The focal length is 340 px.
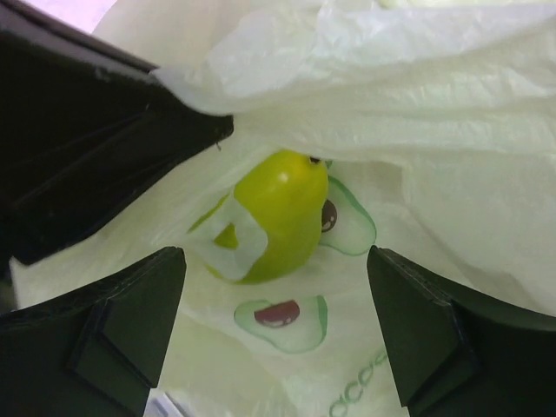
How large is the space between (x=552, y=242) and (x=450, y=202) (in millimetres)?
49

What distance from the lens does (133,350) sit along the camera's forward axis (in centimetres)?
9.8

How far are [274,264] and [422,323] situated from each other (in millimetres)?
89

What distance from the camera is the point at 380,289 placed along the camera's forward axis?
13.3cm

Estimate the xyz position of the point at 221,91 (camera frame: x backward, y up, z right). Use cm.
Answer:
(-10.8, 3.7, -1.7)

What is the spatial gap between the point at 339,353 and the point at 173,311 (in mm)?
127

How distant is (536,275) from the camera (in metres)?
0.171

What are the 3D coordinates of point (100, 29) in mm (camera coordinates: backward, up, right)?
(-262, 138, -136)

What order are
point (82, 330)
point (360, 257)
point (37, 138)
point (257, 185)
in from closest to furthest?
point (82, 330) → point (37, 138) → point (257, 185) → point (360, 257)

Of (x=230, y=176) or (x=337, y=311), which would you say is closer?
(x=230, y=176)

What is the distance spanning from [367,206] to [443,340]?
5.15 inches

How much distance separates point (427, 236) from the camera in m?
0.197

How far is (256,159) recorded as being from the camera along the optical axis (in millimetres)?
154

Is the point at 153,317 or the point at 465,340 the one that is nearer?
the point at 465,340

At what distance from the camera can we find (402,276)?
0.109m

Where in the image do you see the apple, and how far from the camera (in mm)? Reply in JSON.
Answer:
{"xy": [282, 209], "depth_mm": 158}

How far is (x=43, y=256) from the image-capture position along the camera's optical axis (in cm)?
10.5

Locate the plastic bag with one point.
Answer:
(417, 104)

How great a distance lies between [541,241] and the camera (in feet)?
0.555
